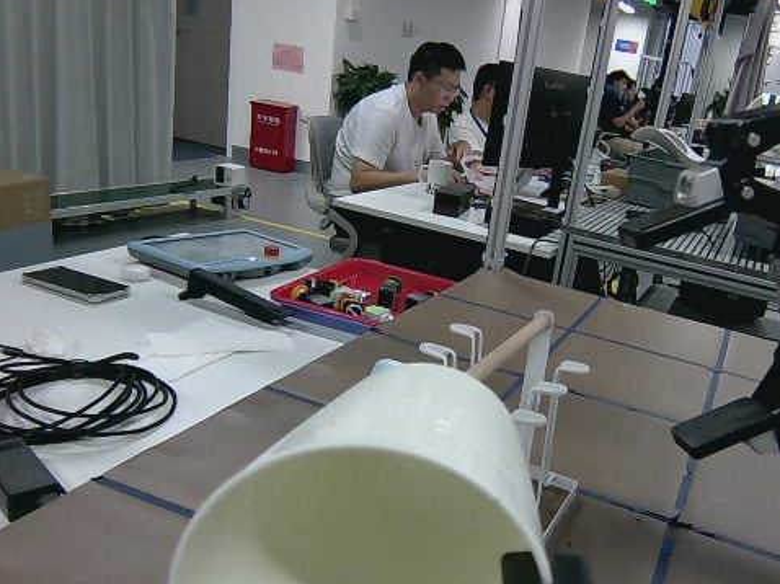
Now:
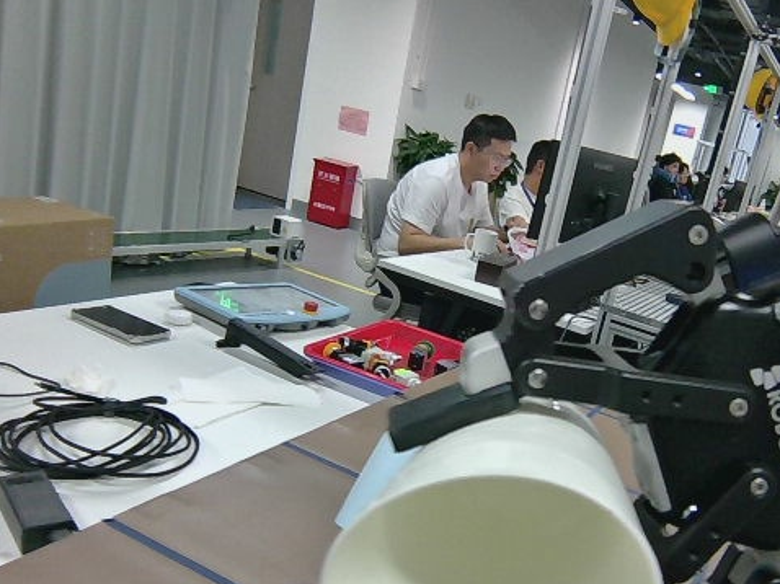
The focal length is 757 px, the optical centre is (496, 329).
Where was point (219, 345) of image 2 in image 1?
[182, 297]
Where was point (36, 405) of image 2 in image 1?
[2, 372]
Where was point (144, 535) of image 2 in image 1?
[137, 490]
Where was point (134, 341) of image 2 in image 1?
[93, 300]
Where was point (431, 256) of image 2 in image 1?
[386, 192]
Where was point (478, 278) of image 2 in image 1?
[437, 210]
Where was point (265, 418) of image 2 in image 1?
[240, 366]
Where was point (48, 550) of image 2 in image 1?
[38, 514]
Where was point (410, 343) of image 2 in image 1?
[377, 279]
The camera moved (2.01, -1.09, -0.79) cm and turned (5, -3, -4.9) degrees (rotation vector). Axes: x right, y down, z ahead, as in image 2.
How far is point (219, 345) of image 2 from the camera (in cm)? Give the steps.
In image 1: (182, 297)
Lens distortion: small
Corrected for the turn = (182, 297) rotated by (-5, 3, 4.9) degrees = (229, 339)
Parallax in x = 229 - 219 = 10 px
Pixels from centre = 229 - 496 = -267 px
Depth = (focal length * move right - pixels from centre * move ahead) / parallax = (757 * 2.01 - (-267) * (-0.79)) / 10 = (1521.57 - 210.93) / 10 = 1310.64 / 10 = 131.1 cm
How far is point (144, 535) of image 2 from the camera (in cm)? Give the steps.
In image 1: (137, 490)
Lens distortion: small
Corrected for the turn = (137, 490) rotated by (-5, 3, 4.9) degrees = (163, 526)
Parallax in x = 163 - 144 = 19 px
Pixels from centre = 163 - 496 = -333 px
Depth = (focal length * move right - pixels from centre * move ahead) / parallax = (757 * 2.01 - (-333) * (-0.79)) / 19 = (1521.57 - 263.07) / 19 = 1258.5 / 19 = 66.2 cm
